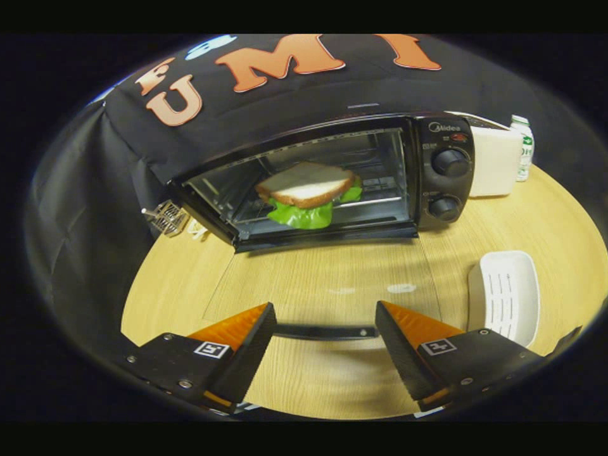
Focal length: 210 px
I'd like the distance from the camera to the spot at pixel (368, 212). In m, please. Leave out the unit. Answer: 0.284
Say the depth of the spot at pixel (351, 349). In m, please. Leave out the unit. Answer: 0.185
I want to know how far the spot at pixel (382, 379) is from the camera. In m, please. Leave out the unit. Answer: 0.145
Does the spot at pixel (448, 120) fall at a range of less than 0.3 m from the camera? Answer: yes
